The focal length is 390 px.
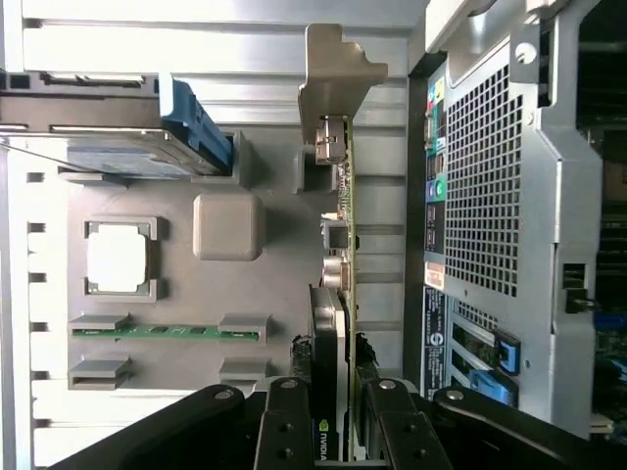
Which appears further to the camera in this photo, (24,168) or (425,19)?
(24,168)

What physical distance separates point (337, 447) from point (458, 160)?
18.4cm

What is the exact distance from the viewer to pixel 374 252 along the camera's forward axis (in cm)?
31.5

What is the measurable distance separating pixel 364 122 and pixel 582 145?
0.182 metres

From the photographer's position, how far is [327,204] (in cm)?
30.9

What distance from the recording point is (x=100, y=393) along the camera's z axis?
0.313 meters

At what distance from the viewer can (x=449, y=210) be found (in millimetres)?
254

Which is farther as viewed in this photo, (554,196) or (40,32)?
(40,32)

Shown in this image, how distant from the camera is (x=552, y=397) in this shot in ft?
0.491

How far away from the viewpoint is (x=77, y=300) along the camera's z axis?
302mm

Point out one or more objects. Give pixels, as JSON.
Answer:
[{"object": "gpu", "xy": [344, 246]}]

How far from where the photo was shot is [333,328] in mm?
133

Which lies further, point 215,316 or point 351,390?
point 215,316

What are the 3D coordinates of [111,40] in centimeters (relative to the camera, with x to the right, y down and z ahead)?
(-16.0, -15.8, 30.3)

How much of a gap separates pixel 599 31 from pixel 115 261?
15.29 inches

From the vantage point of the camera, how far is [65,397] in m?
0.313

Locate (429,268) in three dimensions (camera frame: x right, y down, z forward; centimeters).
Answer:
(8.7, 2.2, 28.8)
